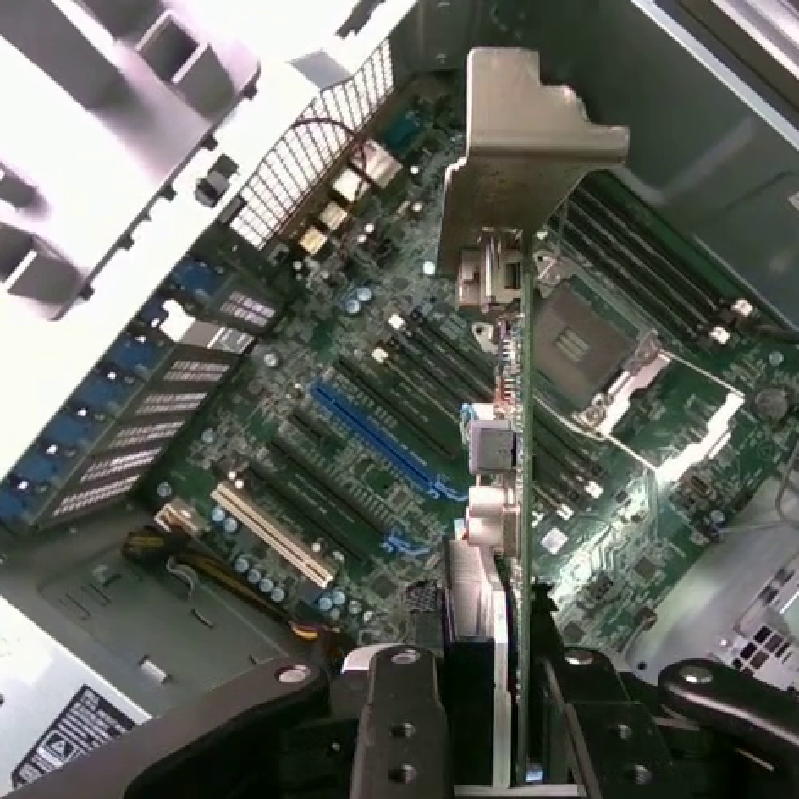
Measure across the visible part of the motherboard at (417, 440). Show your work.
Physical span ≈ 32.2 cm
Edge pixels: (279, 607), (627, 190)
Apparent span = √((627 - 279)² + (607 - 190)²) = 543 px
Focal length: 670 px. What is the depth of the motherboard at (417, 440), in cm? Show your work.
Depth = focal length · physical span / apparent span = 670 · 32.2 / 543 = 39.7 cm
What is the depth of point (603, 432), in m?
0.380
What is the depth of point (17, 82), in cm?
39.8
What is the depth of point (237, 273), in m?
0.287
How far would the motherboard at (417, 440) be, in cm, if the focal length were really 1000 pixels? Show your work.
Depth = focal length · physical span / apparent span = 1000 · 32.2 / 543 = 59.3 cm
